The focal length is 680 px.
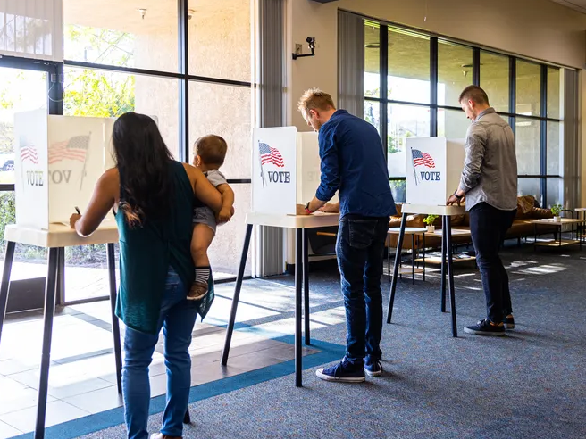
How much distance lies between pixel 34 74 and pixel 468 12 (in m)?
6.66

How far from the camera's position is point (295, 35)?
302 inches

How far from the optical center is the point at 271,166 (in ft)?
13.2

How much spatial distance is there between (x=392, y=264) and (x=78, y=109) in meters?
4.10

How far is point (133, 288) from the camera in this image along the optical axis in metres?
2.66

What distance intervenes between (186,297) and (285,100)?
5.22 m

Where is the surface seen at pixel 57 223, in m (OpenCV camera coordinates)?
(-1.04, 0.02, 3.09)

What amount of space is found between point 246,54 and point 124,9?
1507mm

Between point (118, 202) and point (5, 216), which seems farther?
point (5, 216)

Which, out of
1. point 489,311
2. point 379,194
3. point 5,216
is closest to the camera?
point 379,194

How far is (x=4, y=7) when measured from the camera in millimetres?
5442

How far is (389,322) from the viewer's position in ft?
17.1

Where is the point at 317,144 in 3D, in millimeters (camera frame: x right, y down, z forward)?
(154, -466, 4181)

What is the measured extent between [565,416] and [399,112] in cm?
644

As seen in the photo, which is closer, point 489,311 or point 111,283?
point 111,283

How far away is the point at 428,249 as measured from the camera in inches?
370

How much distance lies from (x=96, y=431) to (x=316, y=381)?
1.21 meters

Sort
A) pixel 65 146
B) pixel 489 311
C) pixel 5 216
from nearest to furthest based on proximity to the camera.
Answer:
1. pixel 65 146
2. pixel 489 311
3. pixel 5 216

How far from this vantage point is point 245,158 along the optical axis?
766 cm

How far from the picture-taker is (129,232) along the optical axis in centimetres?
264

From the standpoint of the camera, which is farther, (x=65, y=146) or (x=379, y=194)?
(x=379, y=194)

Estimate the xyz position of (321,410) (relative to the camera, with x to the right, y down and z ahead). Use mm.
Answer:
(142, 935, 3397)

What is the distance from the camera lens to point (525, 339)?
4699 millimetres
